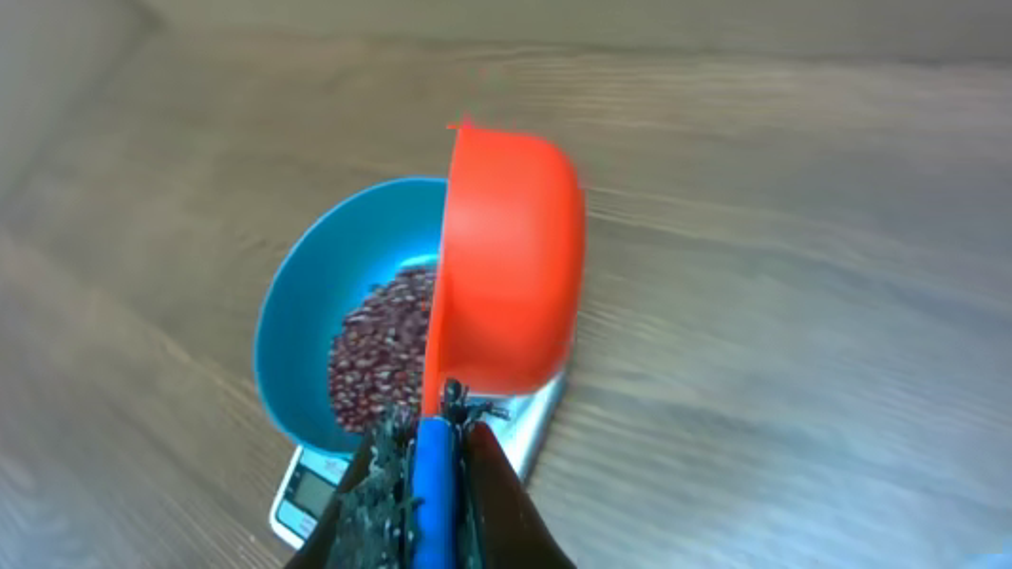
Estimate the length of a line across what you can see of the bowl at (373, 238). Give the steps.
Physical size ≈ 16.1 cm
Edge pixels: (285, 433), (392, 180)
Size in the image = √((392 − 285)² + (433 − 180)²) = 275 px
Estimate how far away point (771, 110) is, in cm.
41.9
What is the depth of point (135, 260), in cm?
65.2
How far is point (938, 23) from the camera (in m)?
0.361
